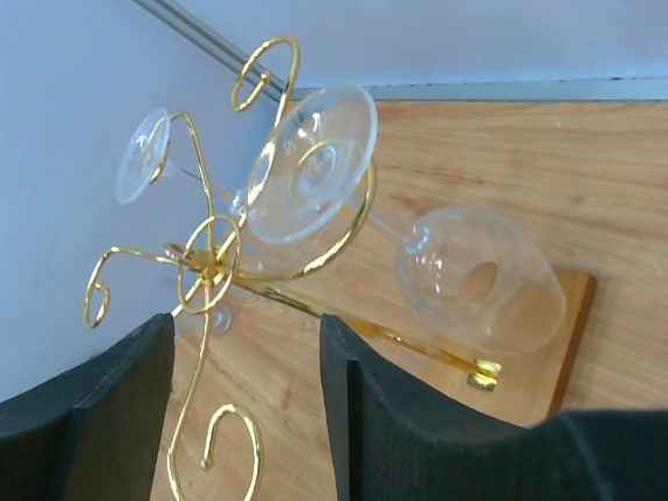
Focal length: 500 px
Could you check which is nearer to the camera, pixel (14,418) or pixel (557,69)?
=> Pixel (14,418).
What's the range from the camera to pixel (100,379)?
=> Approx. 0.087m.
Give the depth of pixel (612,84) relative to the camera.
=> Approx. 0.518m.
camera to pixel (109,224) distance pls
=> Approx. 0.808m.
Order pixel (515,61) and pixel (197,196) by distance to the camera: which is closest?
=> Pixel (515,61).
